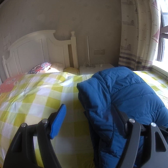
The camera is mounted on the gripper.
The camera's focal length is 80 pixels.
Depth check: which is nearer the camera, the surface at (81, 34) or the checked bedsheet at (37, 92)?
The checked bedsheet at (37, 92), it seems.

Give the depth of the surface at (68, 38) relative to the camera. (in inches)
It's roughly 40.8in from the lens.

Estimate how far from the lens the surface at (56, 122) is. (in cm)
The surface at (56, 122) sits about 7.8cm away.

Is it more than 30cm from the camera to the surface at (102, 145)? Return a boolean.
false

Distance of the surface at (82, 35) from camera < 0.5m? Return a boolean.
false

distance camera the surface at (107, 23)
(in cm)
Maybe 94.3cm.

